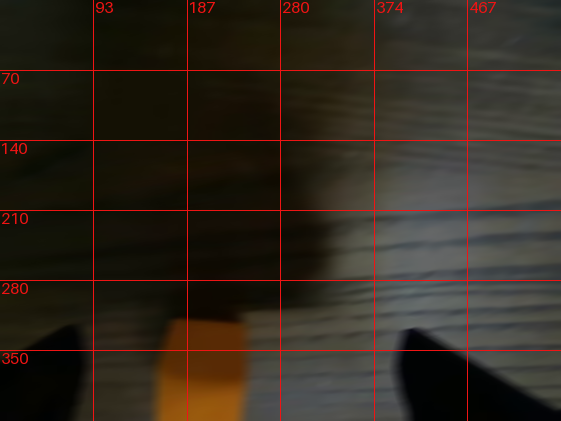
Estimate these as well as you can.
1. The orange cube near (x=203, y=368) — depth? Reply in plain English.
That's 10.6 cm.
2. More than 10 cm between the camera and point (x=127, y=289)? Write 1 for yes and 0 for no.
1
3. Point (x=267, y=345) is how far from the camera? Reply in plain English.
About 13.6 cm from the camera.
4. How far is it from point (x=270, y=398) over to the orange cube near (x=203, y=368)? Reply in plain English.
It's about 4.7 cm.
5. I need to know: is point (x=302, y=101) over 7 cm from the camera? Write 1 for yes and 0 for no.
1
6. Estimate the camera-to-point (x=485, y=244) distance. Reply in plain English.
Estimated at 13.7 cm.
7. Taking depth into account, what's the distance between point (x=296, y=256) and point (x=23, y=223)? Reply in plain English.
About 9.2 cm.
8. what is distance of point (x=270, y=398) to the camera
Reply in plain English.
Maybe 14.1 cm.
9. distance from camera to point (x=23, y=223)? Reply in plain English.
It's 11.6 cm away.
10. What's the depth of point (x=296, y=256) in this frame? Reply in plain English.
Point (x=296, y=256) sits about 13.0 cm away.
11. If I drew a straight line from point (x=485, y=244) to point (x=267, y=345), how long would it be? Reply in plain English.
Close to 8.3 cm.
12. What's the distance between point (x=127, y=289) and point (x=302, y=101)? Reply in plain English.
Just about 8.5 cm.
